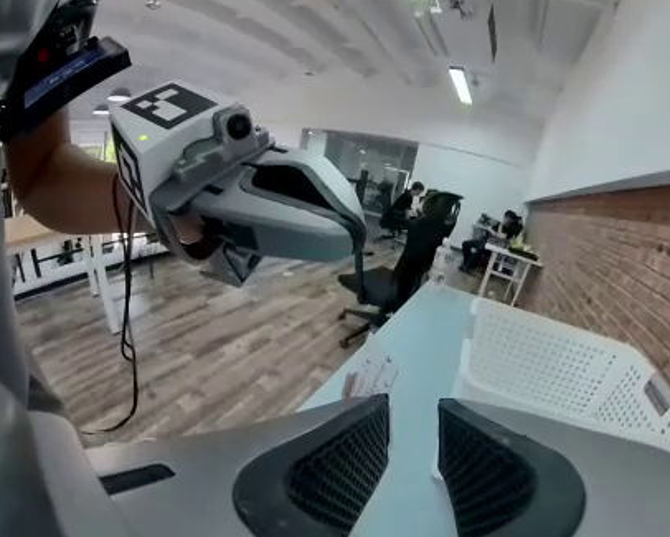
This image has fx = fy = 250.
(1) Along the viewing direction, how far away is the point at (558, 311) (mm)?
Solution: 1145mm
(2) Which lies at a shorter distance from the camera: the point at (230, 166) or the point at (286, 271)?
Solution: The point at (230, 166)
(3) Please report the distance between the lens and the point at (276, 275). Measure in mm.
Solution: 2701mm
